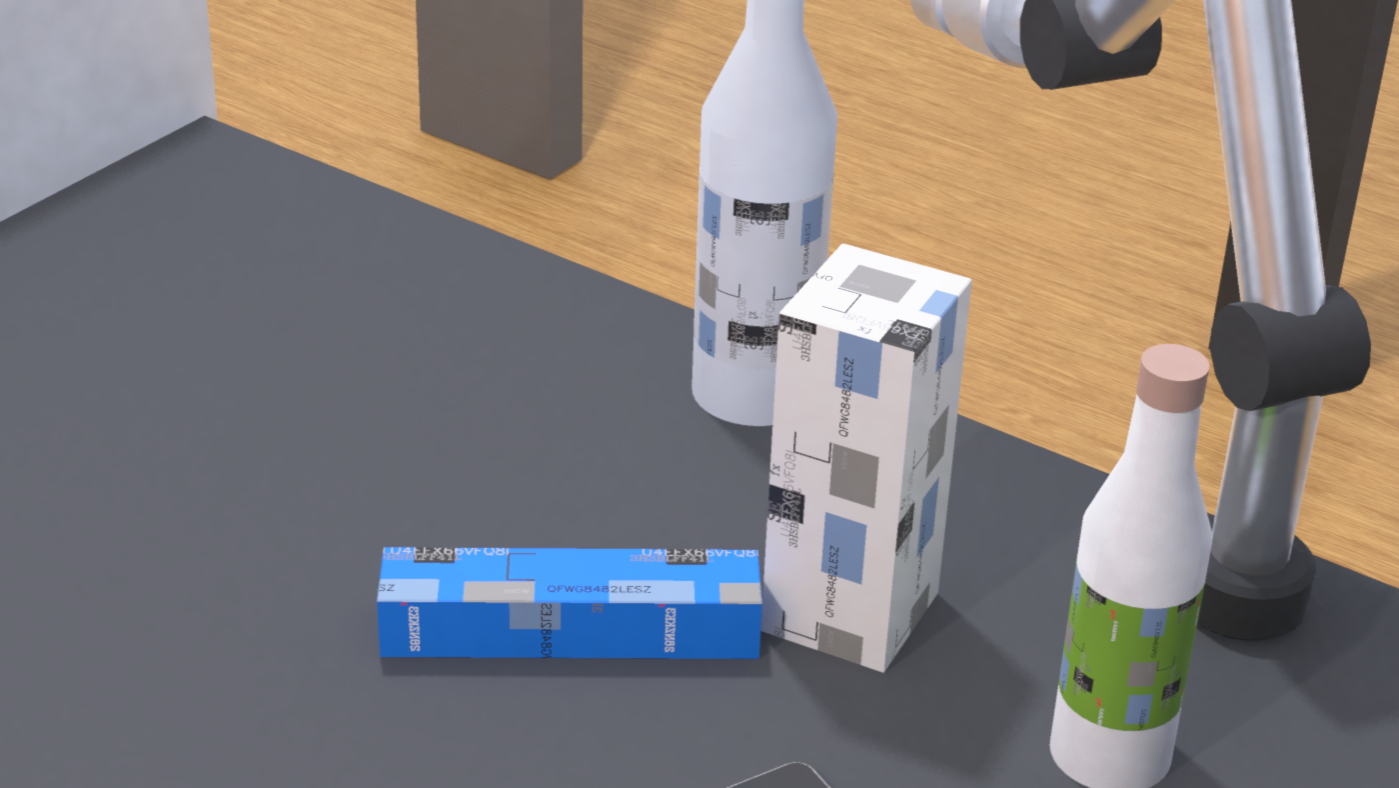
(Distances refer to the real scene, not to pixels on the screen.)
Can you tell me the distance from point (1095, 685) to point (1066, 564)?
0.185 metres

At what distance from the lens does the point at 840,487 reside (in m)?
1.215

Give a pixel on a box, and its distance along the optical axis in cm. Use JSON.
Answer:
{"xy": [862, 453], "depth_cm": 119.8}

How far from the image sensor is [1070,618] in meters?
1.171

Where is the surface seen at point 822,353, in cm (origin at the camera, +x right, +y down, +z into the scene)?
(5.9, -1.9, 117.9)

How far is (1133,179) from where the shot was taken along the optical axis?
308.8 centimetres

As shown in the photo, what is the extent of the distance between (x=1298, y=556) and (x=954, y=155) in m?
1.867

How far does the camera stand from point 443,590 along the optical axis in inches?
49.19

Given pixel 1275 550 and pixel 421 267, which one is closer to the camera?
pixel 1275 550

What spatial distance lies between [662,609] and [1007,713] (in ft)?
0.598

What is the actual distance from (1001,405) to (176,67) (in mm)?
1204

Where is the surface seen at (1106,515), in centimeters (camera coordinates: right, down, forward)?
(18.7, 5.6, 112.6)

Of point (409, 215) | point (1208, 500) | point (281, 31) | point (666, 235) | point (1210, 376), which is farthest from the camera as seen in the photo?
point (281, 31)

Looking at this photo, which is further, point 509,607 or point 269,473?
point 269,473

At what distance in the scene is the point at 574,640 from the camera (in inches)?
49.59

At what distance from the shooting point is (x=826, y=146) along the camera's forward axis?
1361 mm

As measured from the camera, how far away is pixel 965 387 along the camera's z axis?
2.687 m

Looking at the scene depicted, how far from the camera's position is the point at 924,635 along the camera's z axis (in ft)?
4.235
